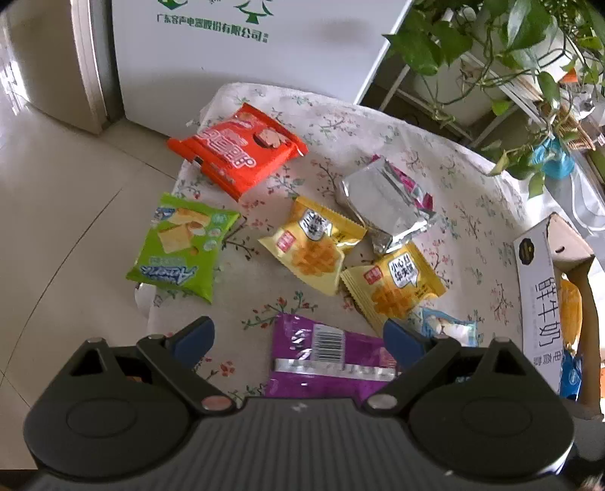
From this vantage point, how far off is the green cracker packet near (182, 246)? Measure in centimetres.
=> 19.7 centimetres
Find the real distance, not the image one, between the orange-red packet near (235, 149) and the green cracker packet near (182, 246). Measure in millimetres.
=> 98 millimetres
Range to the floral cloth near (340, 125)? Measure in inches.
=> 13.5 inches
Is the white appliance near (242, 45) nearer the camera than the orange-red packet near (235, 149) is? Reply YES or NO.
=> NO
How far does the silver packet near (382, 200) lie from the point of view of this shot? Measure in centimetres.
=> 24.3 centimetres
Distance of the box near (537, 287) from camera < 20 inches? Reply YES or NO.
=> YES
